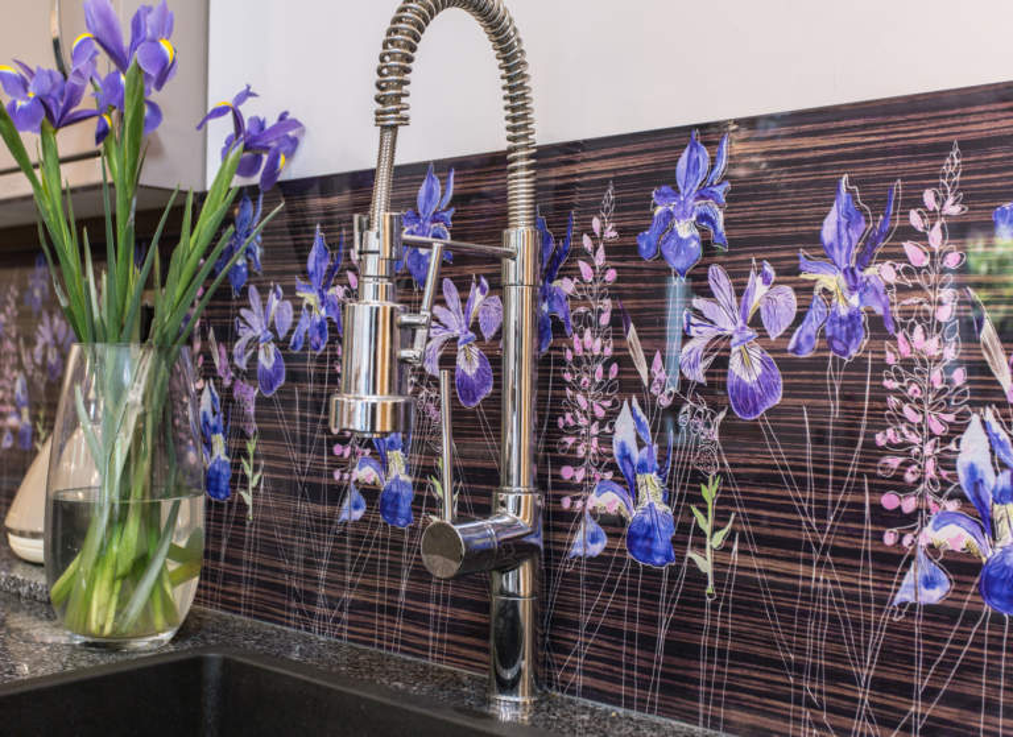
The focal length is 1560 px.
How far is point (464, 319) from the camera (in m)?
1.066
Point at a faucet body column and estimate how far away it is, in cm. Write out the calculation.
Position in the image: (517, 481)
Edge pixels: (513, 699), (521, 228)
Size in pixels = √((521 − 513)² + (699 − 228)²) = 471 px
Actual size ≈ 29.1 cm
Depth = focal length × actual size / size in pixels = 1560 × 29.1 / 471 = 96.4 cm
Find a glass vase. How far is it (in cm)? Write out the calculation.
Position in the image: (124, 495)
Edge pixels: (119, 648), (129, 344)
Size in pixels = √((129 − 119)² + (648 − 344)²) = 304 px
Actual size ≈ 21.2 cm
Depth = focal length × actual size / size in pixels = 1560 × 21.2 / 304 = 108.8 cm
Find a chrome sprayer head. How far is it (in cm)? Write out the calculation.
Position in the image: (379, 336)
Edge pixels: (371, 437), (392, 212)
Size in pixels = √((392 − 371)² + (437 − 212)²) = 226 px
Actual size ≈ 13.2 cm
Depth = focal length × actual size / size in pixels = 1560 × 13.2 / 226 = 91.1 cm
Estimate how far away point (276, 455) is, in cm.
118.3
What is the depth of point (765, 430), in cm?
92.0
